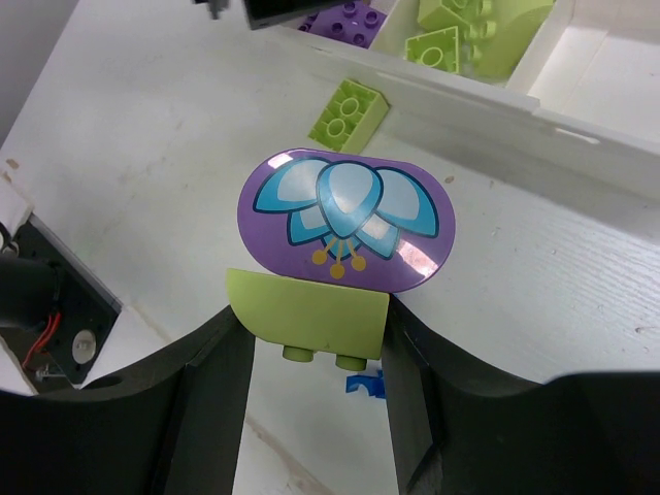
Operator: From where this photo was taken, how far away is point 328,120?
Robot: Somewhere near 28 cm.
Operator: which is deeper point 155,405 or point 9,253
Robot: Point 9,253 is further.
Operator: From this vantage point, how far off is point 393,348?
Robot: It's roughly 11 cm from the lens.
Operator: How much farther than point 374,282 is point 43,33 from the camera?
Robot: 43 cm behind.
Operator: Let me check the distance from point 328,120 to point 155,405.
Robot: Somewhere around 24 cm.
